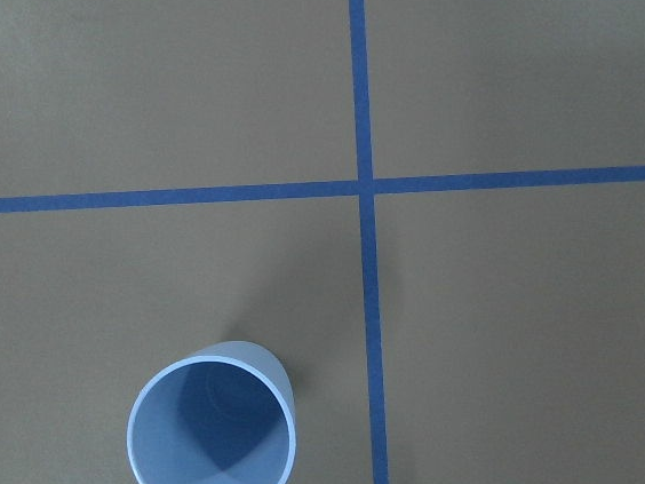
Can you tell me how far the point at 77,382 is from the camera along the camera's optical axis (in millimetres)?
351

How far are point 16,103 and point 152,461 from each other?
0.254 metres

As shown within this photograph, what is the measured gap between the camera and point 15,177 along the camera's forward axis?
1.156ft

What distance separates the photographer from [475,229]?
1.151 ft

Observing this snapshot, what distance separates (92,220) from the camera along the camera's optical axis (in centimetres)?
35.2

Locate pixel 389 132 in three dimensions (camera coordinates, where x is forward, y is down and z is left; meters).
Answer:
(0.352, -0.072, -0.044)

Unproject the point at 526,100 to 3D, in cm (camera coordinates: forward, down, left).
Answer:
(35.1, -9.3, -13.3)

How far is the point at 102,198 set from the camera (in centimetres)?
35.2

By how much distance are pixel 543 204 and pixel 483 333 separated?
0.305 ft

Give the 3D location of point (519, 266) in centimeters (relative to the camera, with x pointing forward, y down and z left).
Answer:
(35.0, 1.6, -12.8)

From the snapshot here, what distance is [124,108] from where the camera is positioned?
0.353 meters

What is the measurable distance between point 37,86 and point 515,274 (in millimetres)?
342

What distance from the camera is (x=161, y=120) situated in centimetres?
35.2

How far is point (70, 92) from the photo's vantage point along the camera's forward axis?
0.353m

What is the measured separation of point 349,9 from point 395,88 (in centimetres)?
6.1

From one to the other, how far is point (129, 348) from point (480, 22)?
31.7 cm

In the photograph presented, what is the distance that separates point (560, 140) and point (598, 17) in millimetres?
84

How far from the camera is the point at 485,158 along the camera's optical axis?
1.152 feet
